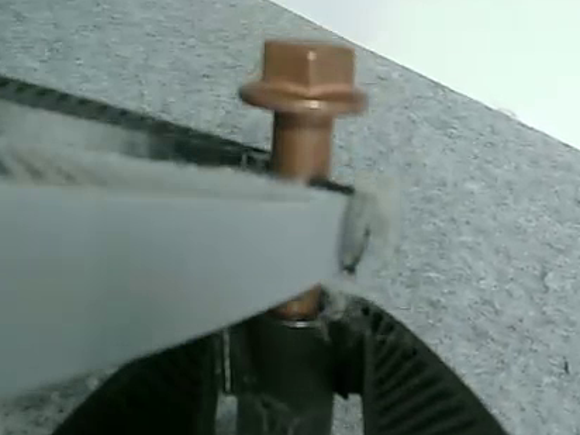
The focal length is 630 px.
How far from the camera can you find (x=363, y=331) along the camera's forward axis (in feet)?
0.373

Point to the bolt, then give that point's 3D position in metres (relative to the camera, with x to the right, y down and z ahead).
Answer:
[306,99], at (0.002, -0.018, 0.095)

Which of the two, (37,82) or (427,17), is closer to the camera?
(37,82)

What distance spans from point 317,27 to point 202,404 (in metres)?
0.489

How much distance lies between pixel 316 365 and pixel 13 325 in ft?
0.211

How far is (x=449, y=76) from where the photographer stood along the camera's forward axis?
491 millimetres

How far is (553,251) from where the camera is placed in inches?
13.68

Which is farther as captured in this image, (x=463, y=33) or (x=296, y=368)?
(x=463, y=33)

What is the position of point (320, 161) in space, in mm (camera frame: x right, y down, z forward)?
(5, -9, 103)

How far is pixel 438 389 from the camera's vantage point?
0.320 feet

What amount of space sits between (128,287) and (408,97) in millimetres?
425

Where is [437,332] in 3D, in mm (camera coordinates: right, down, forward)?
(66, 52, 284)

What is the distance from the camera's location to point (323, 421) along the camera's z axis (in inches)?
4.67

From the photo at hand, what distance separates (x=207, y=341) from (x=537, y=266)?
266 mm

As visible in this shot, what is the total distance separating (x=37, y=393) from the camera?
23.3cm

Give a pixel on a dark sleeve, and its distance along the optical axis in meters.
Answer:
(280, 406), 0.115 meters

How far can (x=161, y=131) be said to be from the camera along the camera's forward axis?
10.7 cm

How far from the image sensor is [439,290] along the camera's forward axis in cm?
30.7
